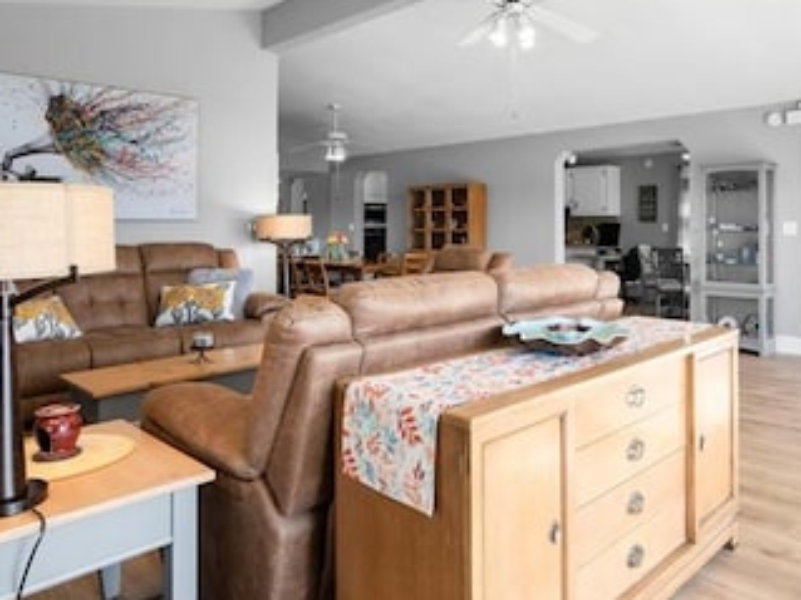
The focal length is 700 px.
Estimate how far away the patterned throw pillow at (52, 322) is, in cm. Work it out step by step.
Edges: (14, 331), (82, 331)
True span ≈ 39.8 cm
Span in the image = 82 − 14 = 68 px
Distance = focal length × true span ÷ span in the image = 700 × 39.8 ÷ 68 = 409.7 cm
